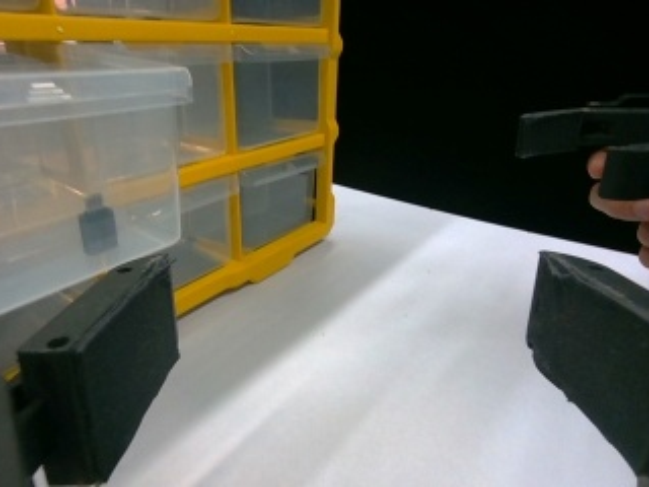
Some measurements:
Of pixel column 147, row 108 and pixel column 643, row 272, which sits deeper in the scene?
pixel column 643, row 272
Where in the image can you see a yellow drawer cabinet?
column 280, row 169
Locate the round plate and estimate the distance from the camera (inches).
Can't see any round plate
